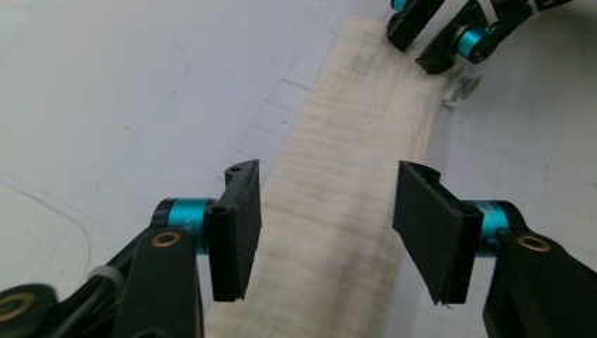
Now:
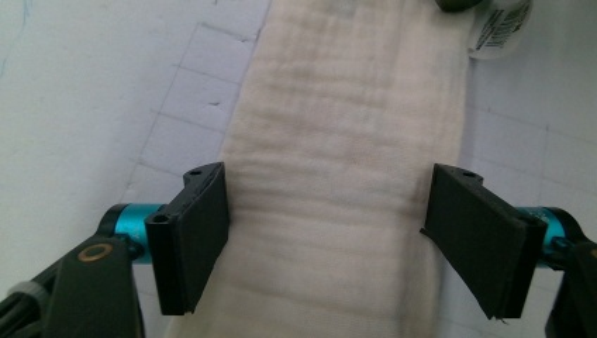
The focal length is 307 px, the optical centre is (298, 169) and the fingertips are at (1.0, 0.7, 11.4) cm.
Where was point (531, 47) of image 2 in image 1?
[491, 101]
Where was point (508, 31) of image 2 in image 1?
[472, 90]
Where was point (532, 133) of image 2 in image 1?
[492, 155]
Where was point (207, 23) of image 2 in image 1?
[284, 79]
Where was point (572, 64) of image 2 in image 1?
[520, 112]
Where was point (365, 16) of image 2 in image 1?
[374, 75]
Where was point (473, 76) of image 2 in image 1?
[450, 117]
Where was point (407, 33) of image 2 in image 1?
[400, 85]
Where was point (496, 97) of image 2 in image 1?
[466, 131]
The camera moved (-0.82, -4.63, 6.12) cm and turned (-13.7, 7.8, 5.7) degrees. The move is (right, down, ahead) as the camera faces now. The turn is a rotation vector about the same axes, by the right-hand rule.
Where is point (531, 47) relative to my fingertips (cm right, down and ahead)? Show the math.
In image 1: (491, 101)
Lens distortion: small
Corrected for the turn = (491, 101) rotated by (13.7, -7.8, -5.7) degrees = (440, 9)
Parallax in x = 440 - 531 = -91 px
Pixels from centre = 440 - 298 = 142 px
Depth = (focal length * move right - pixels from centre * move ahead) / parallax = (307 * (-0.82) - 142 * 6.12) / (-91) = (-251.74 - 869.04) / (-91) = -1120.78 / (-91) = 12.3 cm
Right of the camera: about 9.5 cm
Down from the camera: about -4.9 cm
Offset = (right, down, depth) - fingertips = (9.5, -4.9, 12.3) - (1.0, 0.7, 11.4) = (8.5, -5.6, 0.9) cm
Between the fingers? no
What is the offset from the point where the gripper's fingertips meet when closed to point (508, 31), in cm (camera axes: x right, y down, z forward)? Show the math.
In image 1: (472, 90)
Lens distortion: small
Corrected for the turn = (472, 90) rotated by (13.7, -7.8, -5.7) degrees = (422, -3)
Parallax in x = 422 - 508 = -86 px
Pixels from centre = 422 - 298 = 124 px
Depth = (focal length * move right - pixels from centre * move ahead) / parallax = (307 * (-0.82) - 124 * 6.12) / (-86) = (-251.74 - 758.88) / (-86) = -1010.62 / (-86) = 11.8 cm
Right of the camera = (x - centre x) * depth / focal length = (508 - 298) * 11.8 / 307 = 8.1 cm
Down from the camera = (y - centre y) * depth / focal length = (31 - 169) * 11.8 / 307 = -5.3 cm
Offset = (right, down, depth) - fingertips = (8.1, -5.3, 11.8) - (1.0, 0.7, 11.4) = (7.1, -6.0, 0.4) cm
Between the fingers? no
